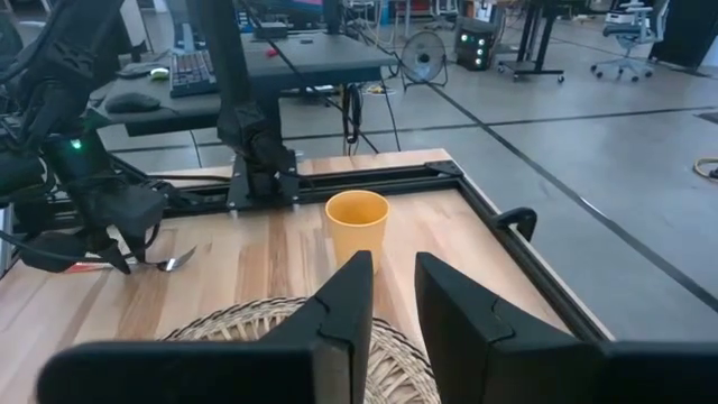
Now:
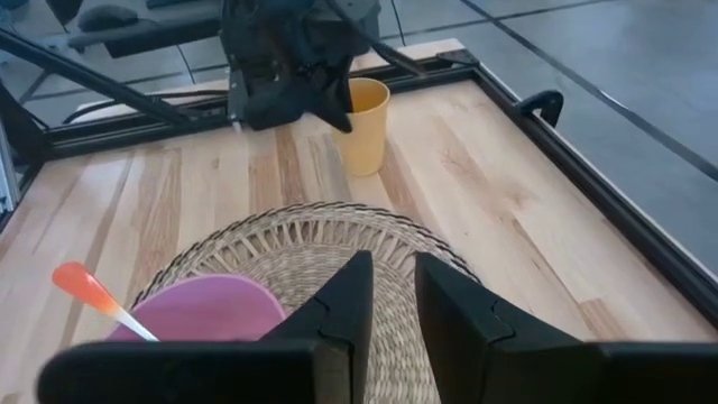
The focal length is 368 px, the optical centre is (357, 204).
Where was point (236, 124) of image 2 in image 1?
[233, 211]
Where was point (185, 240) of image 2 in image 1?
[165, 326]
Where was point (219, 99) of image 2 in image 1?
[221, 186]
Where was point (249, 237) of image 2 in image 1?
[229, 328]
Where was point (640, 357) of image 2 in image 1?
on the gripper
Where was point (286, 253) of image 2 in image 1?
hidden
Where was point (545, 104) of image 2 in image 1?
[521, 220]
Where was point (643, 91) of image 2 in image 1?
[620, 201]
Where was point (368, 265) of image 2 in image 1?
on the gripper
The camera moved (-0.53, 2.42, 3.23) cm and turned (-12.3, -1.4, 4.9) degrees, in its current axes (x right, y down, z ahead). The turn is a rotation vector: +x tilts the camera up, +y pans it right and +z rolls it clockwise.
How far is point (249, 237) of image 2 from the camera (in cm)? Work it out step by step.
Match in image 1: (229, 328)
Lens distortion: small
With the camera's turn undone = (229, 328) rotated by (12.3, 1.4, -4.9) degrees = (252, 254)
Parallax in y = 254 - 237 = 17 px
Pixels from centre = 254 - 204 = 50 px
Depth = (focal length * move down - pixels from centre * move ahead) / parallax = (368 * 2.42 - 50 * 3.23) / 17 = (890.56 - 161.5) / 17 = 729.06 / 17 = 42.9 cm
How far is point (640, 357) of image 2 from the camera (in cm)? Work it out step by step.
Match in image 1: it moves with the camera, so can't triangulate
Estimated depth ≈ 3.6 cm
